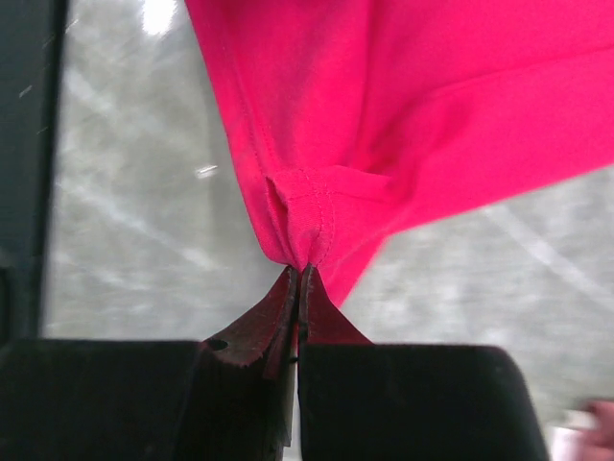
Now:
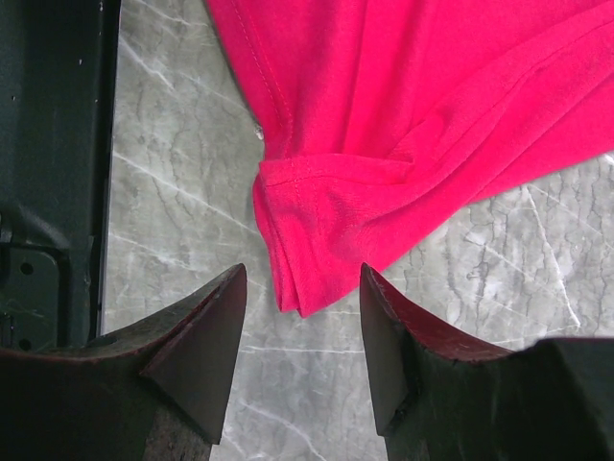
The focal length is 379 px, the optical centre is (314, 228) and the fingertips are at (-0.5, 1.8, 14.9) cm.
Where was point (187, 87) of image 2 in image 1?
[133, 126]
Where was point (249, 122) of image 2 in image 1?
[192, 163]
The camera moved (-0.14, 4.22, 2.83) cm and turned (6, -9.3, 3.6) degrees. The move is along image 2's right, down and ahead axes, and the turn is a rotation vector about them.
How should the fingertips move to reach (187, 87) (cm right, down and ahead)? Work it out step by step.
Same point in image 1: (133, 126)
Lens distortion: small
With the camera's turn undone = (133, 126) rotated by (-6, 9.3, -3.6) degrees = (202, 181)
Parallax in y = 181 - 87 = 94 px
Pixels from centre = 181 - 228 = -47 px
Depth = (focal length * move down - pixels from centre * move ahead) / parallax = (379 * 4.22 - (-47) * 2.83) / 94 = (1599.38 - (-133.01)) / 94 = 1732.39 / 94 = 18.4 cm
Right of the camera = (x - centre x) * depth / focal length = (187 - 314) * 18.4 / 379 = -6.2 cm
Down from the camera = (y - centre y) * depth / focal length = (87 - 228) * 18.4 / 379 = -6.8 cm
From the fingertips = (right, down, depth) - fingertips = (-6.2, -6.8, 18.4) - (-0.5, 1.8, 14.9) = (-5.7, -8.6, 3.5) cm
Between the fingers? no
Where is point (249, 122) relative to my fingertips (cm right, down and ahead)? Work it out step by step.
Same point in image 1: (192, 163)
Lens distortion: small
With the camera's turn undone = (192, 163) rotated by (-6, 9.3, -3.6) degrees = (256, 211)
Parallax in y = 211 - 122 = 89 px
Pixels from centre = 211 - 228 = -17 px
Depth = (focal length * move down - pixels from centre * move ahead) / parallax = (379 * 4.22 - (-17) * 2.83) / 89 = (1599.38 - (-48.11)) / 89 = 1647.49 / 89 = 18.5 cm
Right of the camera = (x - centre x) * depth / focal length = (249 - 314) * 18.5 / 379 = -3.2 cm
Down from the camera = (y - centre y) * depth / focal length = (122 - 228) * 18.5 / 379 = -5.2 cm
From the fingertips = (right, down, depth) - fingertips = (-3.2, -5.2, 18.5) - (-0.5, 1.8, 14.9) = (-2.7, -7.0, 3.6) cm
Between the fingers? no
